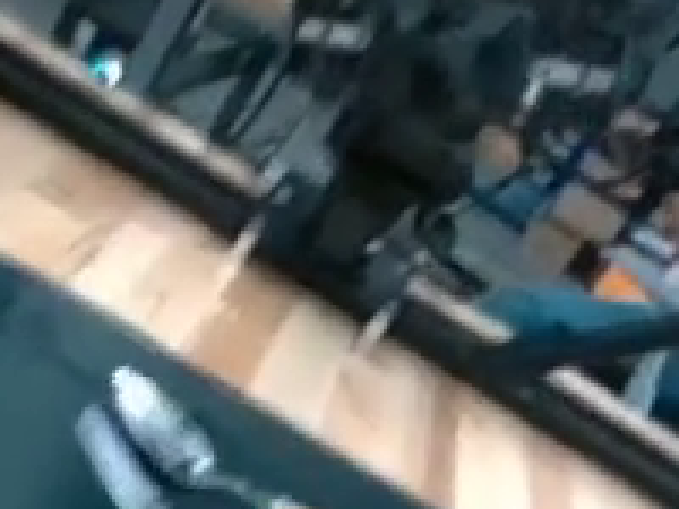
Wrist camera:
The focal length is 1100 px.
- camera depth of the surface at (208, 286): 0.691 metres
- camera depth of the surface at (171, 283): 0.667 metres
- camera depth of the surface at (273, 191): 0.856 metres
